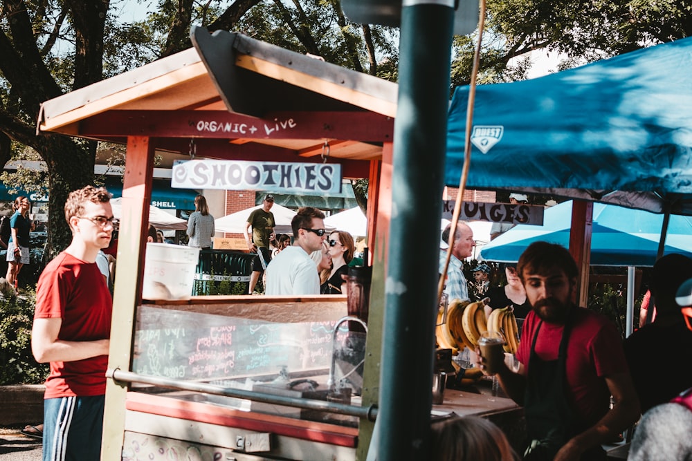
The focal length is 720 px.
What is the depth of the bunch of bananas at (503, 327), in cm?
476.6
